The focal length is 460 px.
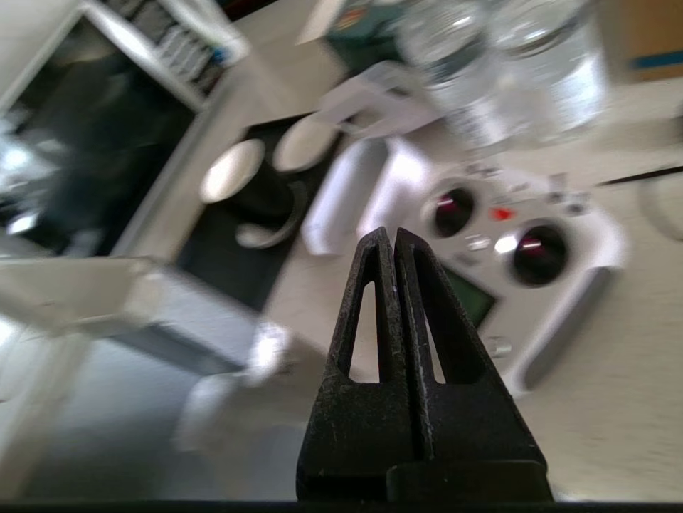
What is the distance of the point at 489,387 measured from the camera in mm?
80

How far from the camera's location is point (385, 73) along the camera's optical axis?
0.56 metres

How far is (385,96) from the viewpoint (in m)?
0.52

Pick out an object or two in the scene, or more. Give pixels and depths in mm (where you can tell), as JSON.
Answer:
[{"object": "white remote controller", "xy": [521, 249], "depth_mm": 346}, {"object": "microwave", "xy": [74, 121], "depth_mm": 773}, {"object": "water bottle", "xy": [512, 63]}]

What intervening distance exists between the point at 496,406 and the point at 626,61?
50.2 cm

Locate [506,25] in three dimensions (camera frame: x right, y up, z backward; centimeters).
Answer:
(13.3, 18.6, -36.6)

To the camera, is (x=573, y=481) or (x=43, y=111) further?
(x=43, y=111)

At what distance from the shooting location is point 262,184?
22.70 inches

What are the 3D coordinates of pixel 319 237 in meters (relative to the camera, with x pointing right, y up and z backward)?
(-0.025, 0.021, -0.527)

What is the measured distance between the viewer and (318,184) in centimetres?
62.1

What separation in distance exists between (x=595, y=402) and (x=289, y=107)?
0.66 meters

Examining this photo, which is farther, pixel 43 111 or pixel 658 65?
pixel 43 111

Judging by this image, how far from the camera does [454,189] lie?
41.5 cm

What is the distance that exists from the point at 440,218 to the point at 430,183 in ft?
0.36

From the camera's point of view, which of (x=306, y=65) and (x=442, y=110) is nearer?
(x=442, y=110)

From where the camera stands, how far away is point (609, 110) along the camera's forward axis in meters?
0.43

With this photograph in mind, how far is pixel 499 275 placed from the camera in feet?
1.15

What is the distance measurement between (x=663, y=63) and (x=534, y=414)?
338 millimetres
